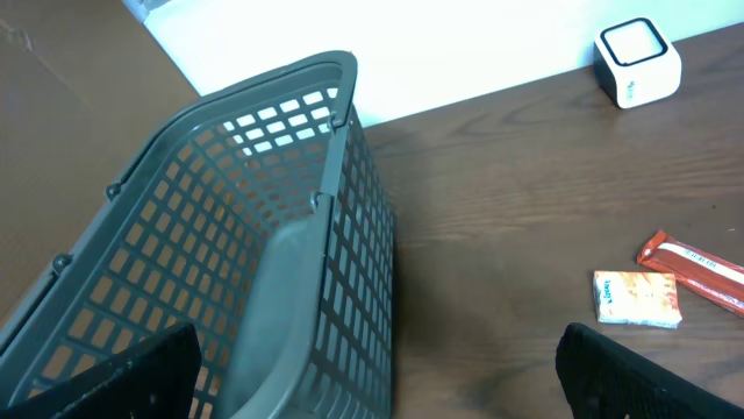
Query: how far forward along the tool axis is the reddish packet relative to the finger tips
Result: 24.5cm.
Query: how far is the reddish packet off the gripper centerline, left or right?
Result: 34.0cm right.
